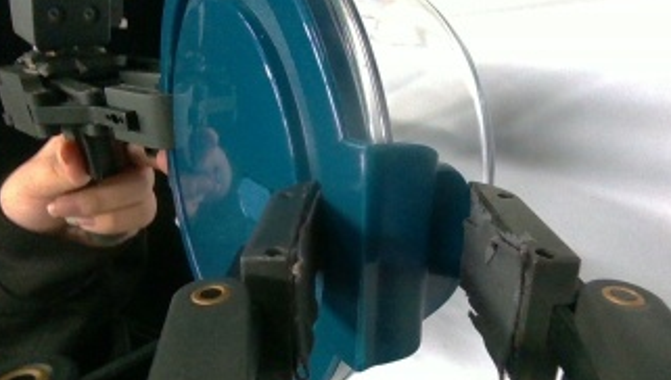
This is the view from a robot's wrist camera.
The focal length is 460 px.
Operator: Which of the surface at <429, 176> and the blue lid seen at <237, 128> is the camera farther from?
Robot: blue lid seen at <237, 128>
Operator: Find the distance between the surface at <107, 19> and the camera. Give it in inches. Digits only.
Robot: 10.0
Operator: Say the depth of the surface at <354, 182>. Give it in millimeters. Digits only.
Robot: 88
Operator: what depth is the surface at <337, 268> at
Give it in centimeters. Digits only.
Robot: 9.4
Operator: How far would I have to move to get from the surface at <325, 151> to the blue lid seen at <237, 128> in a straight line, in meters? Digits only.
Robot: 0.071
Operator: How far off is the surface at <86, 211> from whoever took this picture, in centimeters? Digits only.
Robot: 25.9
